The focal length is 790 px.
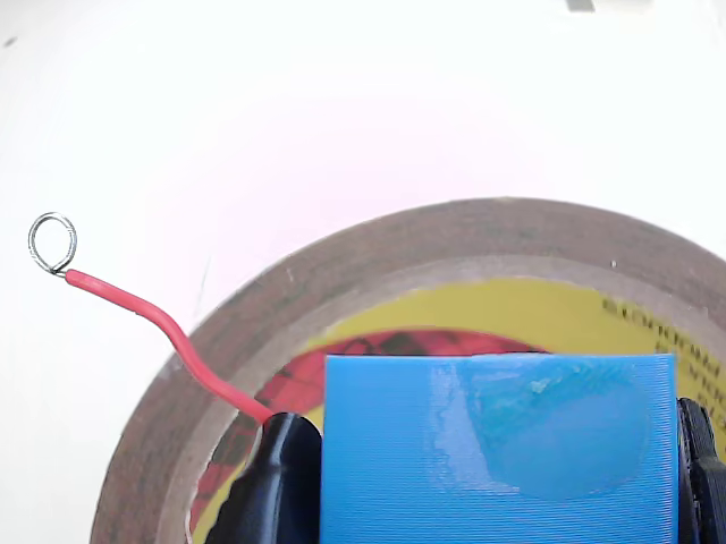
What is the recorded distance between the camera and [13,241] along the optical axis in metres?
0.25

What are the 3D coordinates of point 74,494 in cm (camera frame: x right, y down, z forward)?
(-9.5, 6.8, 21.4)

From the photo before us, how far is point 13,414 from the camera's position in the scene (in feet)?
0.75

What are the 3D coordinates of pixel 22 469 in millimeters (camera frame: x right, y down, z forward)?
(-117, 63, 219)

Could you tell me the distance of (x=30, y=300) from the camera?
0.25 m

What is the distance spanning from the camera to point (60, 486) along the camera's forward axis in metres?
0.21

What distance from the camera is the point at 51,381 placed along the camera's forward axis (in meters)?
0.23

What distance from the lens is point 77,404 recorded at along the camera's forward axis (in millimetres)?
228

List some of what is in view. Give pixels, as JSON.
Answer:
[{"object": "small ring", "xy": [51, 245]}, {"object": "blue cube", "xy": [494, 447]}]

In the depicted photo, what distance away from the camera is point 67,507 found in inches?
8.34

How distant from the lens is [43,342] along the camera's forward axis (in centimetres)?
24.0
